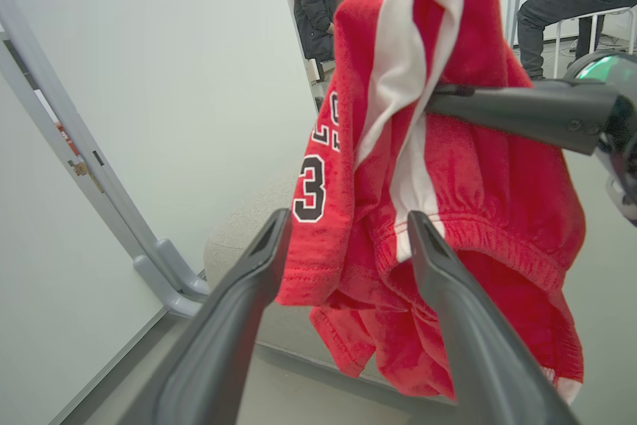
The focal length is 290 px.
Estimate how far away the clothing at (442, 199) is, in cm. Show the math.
True size ~ 12.2 cm
Endpoints: (294, 198), (577, 200)
Size in pixels = sqrt((577 - 294)**2 + (200 - 198)**2) = 283 px
Depth = focal length * true size / size in pixels = 290 * 12.2 / 283 = 12.5 cm
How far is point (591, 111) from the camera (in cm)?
9.7
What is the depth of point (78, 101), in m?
0.591
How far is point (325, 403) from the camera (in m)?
0.551
